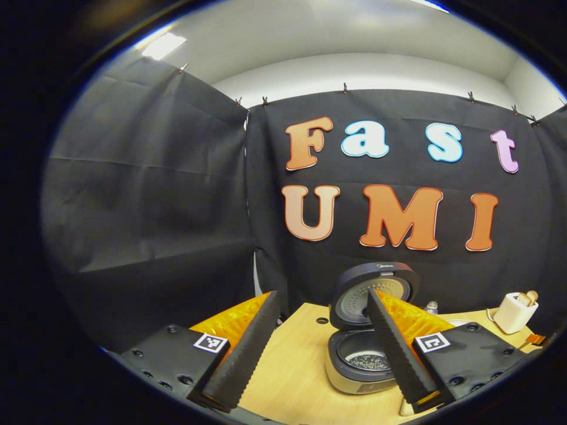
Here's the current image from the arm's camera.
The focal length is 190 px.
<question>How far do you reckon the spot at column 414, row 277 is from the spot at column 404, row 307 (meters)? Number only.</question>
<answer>0.329</answer>
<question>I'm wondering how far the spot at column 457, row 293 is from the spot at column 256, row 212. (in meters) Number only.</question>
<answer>1.171</answer>
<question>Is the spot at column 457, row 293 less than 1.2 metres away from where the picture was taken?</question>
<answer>yes</answer>
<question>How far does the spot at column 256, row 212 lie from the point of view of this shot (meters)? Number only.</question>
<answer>1.084</answer>
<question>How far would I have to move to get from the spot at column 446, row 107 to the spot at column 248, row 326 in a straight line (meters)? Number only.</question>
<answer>1.132</answer>
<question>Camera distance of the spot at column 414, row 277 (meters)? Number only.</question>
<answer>0.332</answer>
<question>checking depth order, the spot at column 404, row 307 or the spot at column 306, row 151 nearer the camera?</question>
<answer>spot at column 404, row 307</answer>
